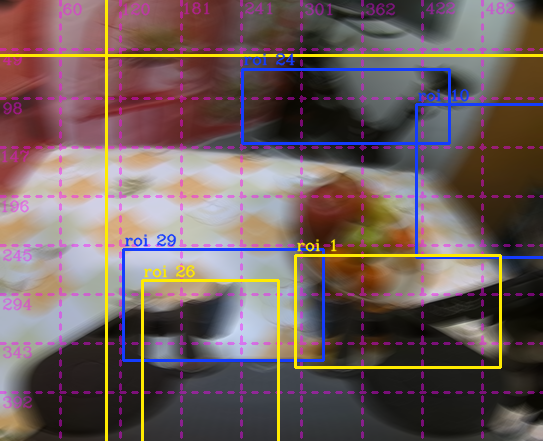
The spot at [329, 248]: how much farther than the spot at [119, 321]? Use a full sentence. Relative to the camera, the spot at [329, 248] is deeper than the spot at [119, 321] by 17.5 cm.
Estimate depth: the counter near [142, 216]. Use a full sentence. From the viewpoint of this photo, the counter near [142, 216] is 27.1 cm away.
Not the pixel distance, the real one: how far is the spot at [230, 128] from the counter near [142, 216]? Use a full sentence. As the crow flies, the spot at [230, 128] to the counter near [142, 216] is 90.9 cm.
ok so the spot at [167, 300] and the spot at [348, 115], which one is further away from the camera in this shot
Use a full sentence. Between the spot at [348, 115] and the spot at [167, 300], the one that lies farther from the camera is the spot at [348, 115].
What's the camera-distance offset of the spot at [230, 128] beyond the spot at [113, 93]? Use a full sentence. The difference in camera distance, the spot at [230, 128] minus the spot at [113, 93], is 53.7 cm.
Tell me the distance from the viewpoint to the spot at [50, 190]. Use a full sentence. From the lens, the spot at [50, 190] is about 25.8 cm away.
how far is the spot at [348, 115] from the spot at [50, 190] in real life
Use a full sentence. Taking depth into account, the spot at [50, 190] and the spot at [348, 115] are 122.4 cm apart.
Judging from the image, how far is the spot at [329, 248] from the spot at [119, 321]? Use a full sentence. The actual distance between the spot at [329, 248] and the spot at [119, 321] is close to 21.3 cm.
